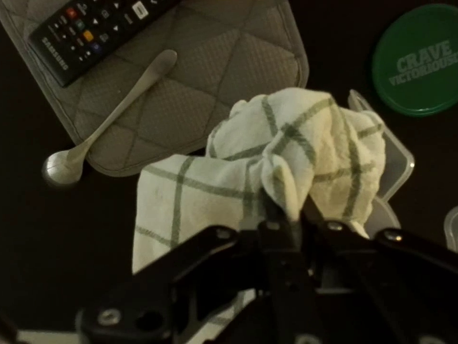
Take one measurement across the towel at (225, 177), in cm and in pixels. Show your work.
Real span ≈ 14.0 cm
Edge pixels: (138, 191), (384, 153)
Span in the image = √((384 − 138)² + (191 − 153)²) = 249 px
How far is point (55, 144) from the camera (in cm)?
31.1
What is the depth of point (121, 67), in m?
0.278
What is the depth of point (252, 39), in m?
0.269
